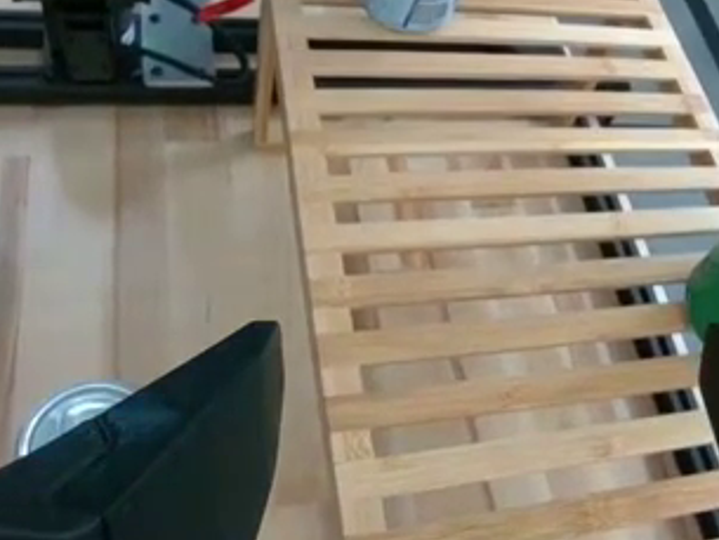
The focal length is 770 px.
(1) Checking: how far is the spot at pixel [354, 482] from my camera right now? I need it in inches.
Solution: About 11.8 in.
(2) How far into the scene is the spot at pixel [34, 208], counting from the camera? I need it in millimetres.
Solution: About 523 mm.
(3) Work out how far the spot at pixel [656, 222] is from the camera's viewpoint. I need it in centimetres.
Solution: About 38.5 cm.
